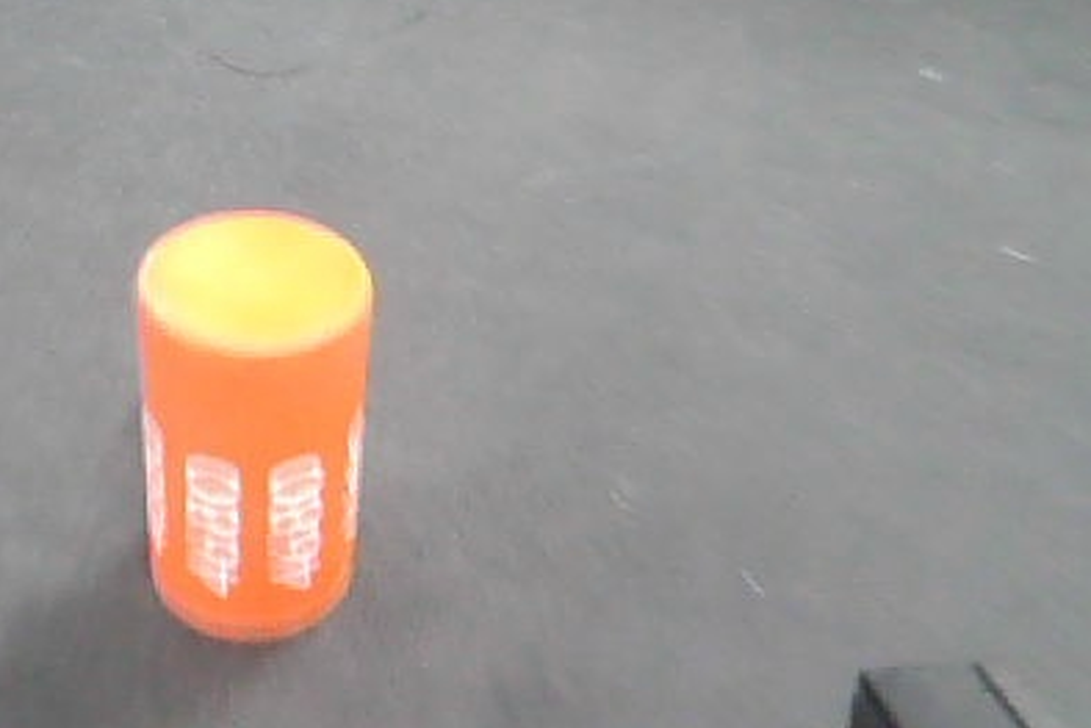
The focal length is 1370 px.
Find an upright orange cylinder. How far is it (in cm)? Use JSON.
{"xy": [256, 427], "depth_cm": 25.5}
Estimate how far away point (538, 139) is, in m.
0.460
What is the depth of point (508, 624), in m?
0.303
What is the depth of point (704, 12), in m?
0.542
